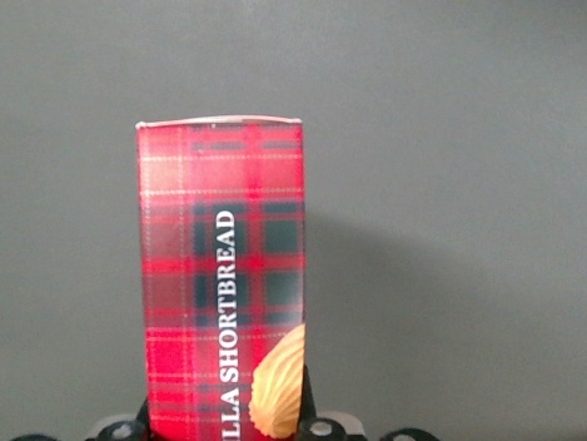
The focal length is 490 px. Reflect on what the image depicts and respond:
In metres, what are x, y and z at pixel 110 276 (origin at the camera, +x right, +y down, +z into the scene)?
(-0.198, 0.060, 0.514)

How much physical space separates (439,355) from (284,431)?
17.83 inches

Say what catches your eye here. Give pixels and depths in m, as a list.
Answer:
- carton (225, 348): 0.119 m

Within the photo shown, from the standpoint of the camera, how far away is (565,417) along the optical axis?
0.55m

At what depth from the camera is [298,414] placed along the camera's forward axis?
12.1 cm

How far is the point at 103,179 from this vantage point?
0.49m

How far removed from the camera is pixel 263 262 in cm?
11.9

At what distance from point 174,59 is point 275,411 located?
1.347ft

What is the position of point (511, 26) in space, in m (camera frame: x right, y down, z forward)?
(0.197, -0.176, 0.454)

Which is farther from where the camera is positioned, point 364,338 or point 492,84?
point 364,338

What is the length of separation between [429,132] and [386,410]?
30.9 centimetres

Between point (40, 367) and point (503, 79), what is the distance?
57.9cm

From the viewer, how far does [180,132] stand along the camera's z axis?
116 millimetres

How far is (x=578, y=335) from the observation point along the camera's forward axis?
1.732 feet

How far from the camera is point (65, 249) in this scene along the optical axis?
1.662 ft

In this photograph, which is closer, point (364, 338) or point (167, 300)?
point (167, 300)

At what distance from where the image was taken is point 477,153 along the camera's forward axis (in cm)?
48.2

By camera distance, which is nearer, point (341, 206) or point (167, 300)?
point (167, 300)
